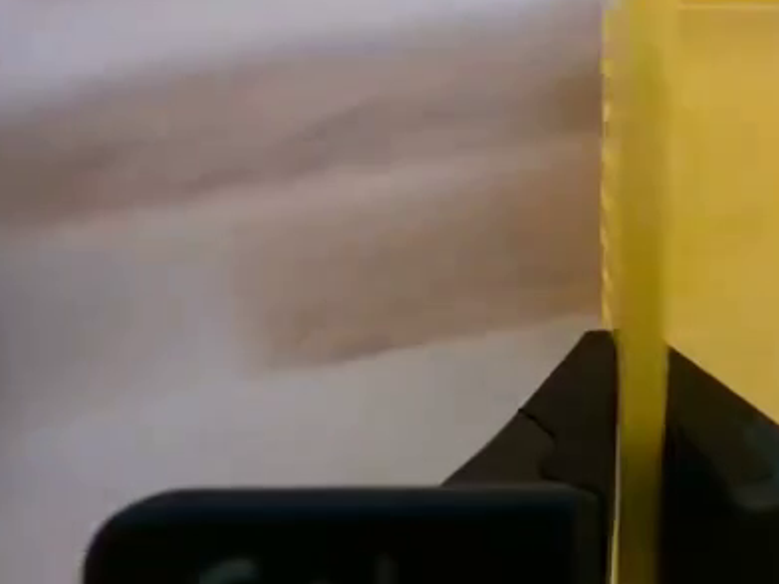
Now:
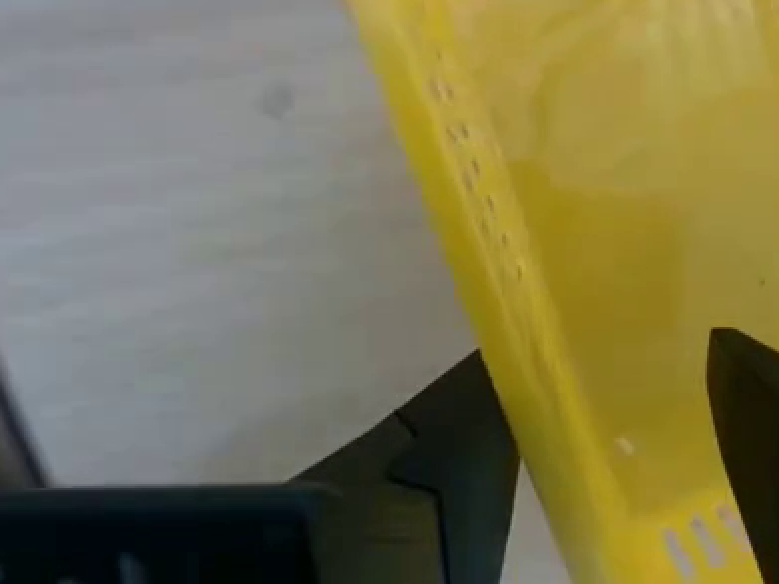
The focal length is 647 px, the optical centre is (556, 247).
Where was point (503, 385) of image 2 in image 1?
on the gripper
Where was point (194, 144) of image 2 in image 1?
out of view
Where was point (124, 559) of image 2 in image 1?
on the gripper
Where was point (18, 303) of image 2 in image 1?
out of view
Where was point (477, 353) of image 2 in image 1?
on the gripper
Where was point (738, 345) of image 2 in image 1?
on the gripper
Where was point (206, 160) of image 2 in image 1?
out of view
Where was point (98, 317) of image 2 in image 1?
out of view
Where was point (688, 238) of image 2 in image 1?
out of view
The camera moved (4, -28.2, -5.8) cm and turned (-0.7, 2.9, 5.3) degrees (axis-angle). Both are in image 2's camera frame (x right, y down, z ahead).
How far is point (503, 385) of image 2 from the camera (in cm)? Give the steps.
In image 1: it moves with the camera, so can't triangulate
Depth ≈ 8.6 cm
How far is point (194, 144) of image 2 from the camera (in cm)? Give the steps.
In image 1: out of view, so can't triangulate
Depth ≈ 12.1 cm
